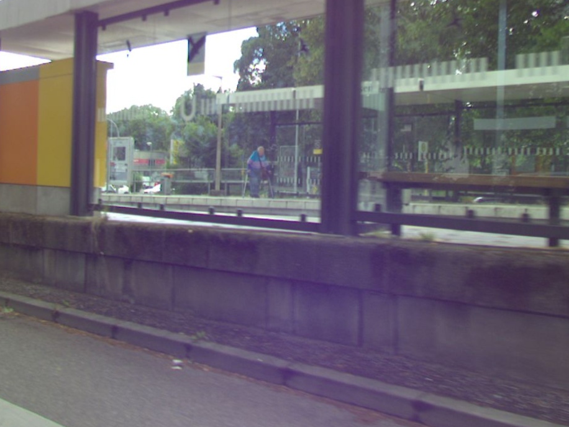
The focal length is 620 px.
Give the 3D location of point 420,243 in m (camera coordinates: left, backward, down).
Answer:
(-0.91, -4.27, 0.19)

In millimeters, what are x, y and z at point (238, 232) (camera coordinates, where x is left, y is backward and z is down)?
(401, -5308, 155)

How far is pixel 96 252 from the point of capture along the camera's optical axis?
652 cm

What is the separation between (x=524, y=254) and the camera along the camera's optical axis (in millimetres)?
3914

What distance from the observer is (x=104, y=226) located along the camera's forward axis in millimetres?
6432

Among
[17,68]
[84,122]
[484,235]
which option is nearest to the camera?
[484,235]

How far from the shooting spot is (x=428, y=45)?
26279 millimetres

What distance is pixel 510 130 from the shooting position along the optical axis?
13.6 ft

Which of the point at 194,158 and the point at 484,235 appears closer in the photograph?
the point at 484,235

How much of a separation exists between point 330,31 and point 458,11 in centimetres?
109

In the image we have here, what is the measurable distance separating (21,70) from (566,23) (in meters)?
18.3

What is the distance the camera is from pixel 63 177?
24.4ft

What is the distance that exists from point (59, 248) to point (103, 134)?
1.49 m

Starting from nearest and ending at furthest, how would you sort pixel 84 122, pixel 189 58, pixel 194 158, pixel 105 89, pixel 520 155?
1. pixel 520 155
2. pixel 189 58
3. pixel 84 122
4. pixel 105 89
5. pixel 194 158

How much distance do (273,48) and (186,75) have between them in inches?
1350

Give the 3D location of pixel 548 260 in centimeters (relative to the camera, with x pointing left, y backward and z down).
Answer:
(-154, -376, 26)

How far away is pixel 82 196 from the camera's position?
7.10m

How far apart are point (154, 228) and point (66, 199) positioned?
203 cm

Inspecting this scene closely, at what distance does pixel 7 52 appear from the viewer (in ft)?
30.7

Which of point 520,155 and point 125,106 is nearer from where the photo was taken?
point 520,155

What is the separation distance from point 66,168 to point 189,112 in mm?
2171

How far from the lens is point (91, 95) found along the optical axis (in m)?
6.98

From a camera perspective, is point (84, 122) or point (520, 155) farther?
point (84, 122)
